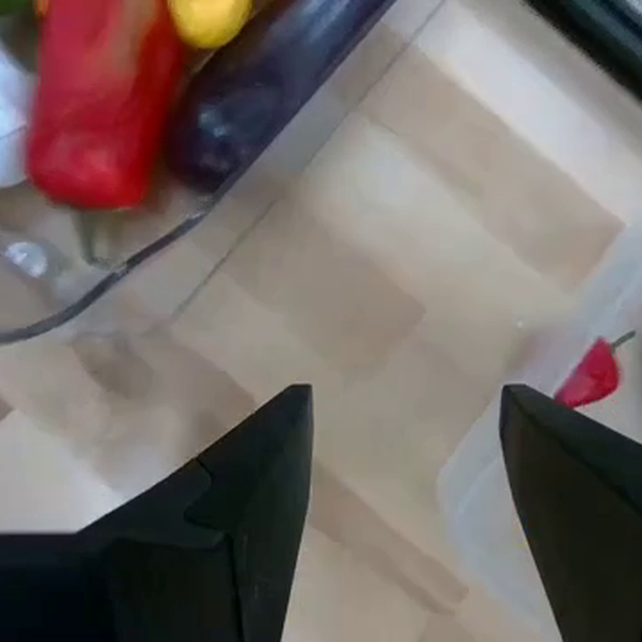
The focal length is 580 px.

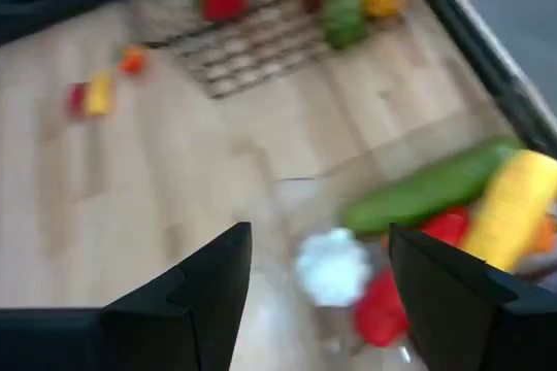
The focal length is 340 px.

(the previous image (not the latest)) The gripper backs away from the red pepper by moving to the right.
